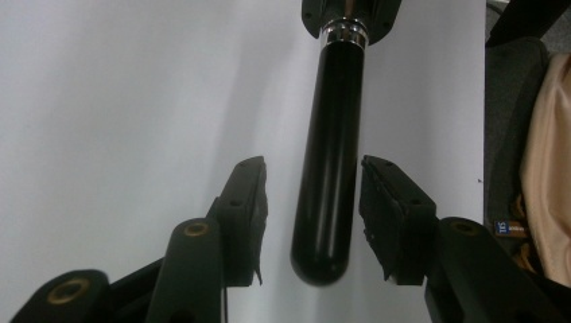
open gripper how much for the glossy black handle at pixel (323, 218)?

16 mm.

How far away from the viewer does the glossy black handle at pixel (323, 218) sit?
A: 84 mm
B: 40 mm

A: 84 mm

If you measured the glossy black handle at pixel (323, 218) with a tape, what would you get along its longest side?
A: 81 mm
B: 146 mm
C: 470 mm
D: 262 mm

A: 81 mm

